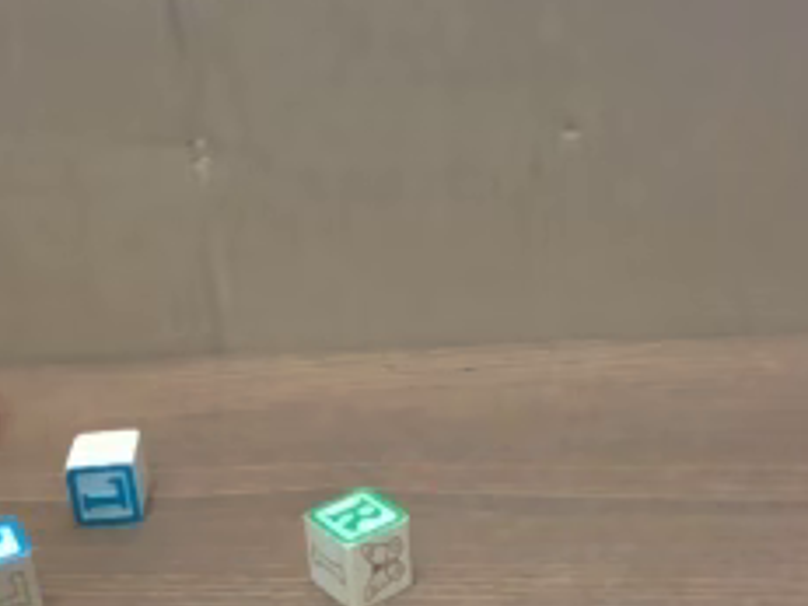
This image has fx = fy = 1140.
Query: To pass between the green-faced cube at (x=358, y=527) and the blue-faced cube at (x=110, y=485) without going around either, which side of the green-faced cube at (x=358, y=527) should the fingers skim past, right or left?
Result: Left.
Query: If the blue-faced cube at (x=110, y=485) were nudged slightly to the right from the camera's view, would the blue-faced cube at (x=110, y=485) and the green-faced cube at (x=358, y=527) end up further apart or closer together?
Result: Closer together.
